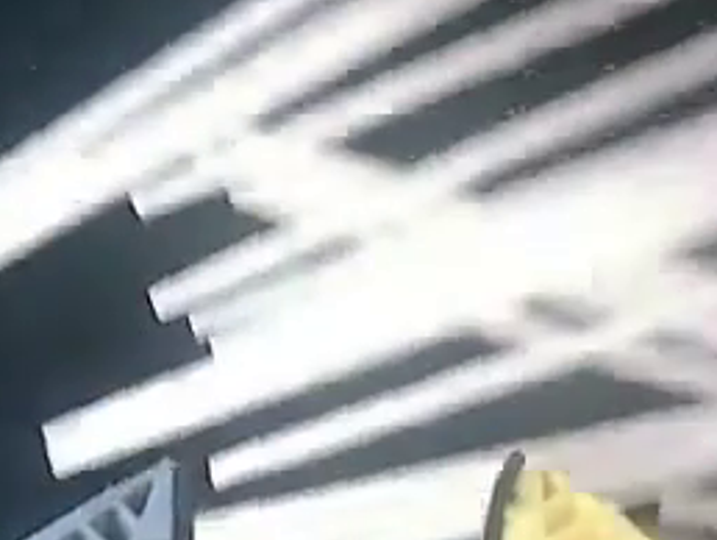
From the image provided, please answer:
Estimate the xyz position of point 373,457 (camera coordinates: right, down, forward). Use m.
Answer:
(0.003, 0.040, 0.270)

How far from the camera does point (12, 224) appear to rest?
0.27 m

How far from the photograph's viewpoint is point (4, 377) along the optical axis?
270mm

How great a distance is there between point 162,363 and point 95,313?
18mm

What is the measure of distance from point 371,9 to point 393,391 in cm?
8.0

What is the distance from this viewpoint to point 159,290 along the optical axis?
0.876 ft

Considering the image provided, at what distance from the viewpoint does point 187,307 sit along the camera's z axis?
0.876ft

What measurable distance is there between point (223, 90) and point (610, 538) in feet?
0.55

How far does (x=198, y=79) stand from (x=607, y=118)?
8.5cm

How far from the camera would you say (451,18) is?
0.26m

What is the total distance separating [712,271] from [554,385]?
4.0cm

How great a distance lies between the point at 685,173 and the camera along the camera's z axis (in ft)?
0.86

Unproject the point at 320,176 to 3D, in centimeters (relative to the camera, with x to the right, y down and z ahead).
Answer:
(-0.8, -1.9, 26.3)

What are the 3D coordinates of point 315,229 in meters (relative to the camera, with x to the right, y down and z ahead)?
(-0.009, -0.008, 0.263)

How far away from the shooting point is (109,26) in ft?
0.86

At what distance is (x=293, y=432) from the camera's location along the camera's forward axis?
26.9 cm

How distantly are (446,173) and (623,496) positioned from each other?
7.9 cm

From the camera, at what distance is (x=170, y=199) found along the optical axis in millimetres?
265
